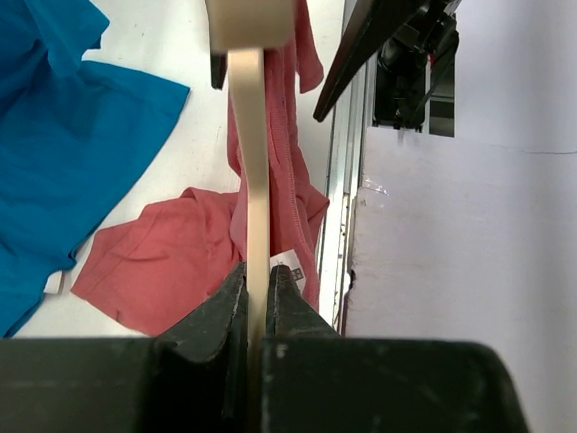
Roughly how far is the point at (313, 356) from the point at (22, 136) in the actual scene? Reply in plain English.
0.645 meters or so.
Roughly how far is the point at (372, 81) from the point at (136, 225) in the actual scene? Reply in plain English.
0.386 meters or so.
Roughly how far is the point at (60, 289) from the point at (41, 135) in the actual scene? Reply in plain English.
0.220 meters or so.
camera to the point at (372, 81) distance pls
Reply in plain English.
Maybe 0.574 meters.
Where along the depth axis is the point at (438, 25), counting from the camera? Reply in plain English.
It's about 0.454 meters away.
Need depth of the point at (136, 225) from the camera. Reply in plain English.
I'd say 0.509 meters.
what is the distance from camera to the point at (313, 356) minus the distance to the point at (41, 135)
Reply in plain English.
Approximately -0.508 meters.
